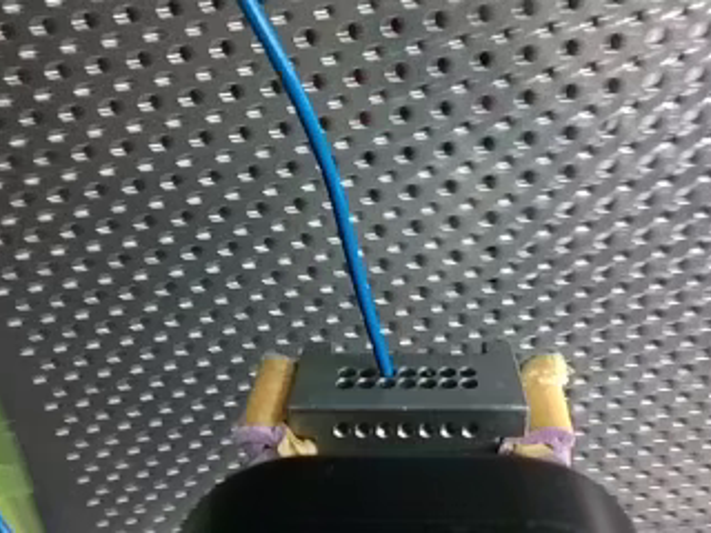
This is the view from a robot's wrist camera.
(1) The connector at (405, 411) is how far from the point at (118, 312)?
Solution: 0.310 meters
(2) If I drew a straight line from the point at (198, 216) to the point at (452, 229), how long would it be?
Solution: 0.133 meters
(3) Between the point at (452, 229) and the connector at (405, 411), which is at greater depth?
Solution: the point at (452, 229)
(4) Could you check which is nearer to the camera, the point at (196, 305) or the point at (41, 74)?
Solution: the point at (41, 74)
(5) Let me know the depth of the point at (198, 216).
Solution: 0.359 meters
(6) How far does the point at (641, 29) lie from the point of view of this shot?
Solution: 0.303 meters
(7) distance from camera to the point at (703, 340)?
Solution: 0.372 meters
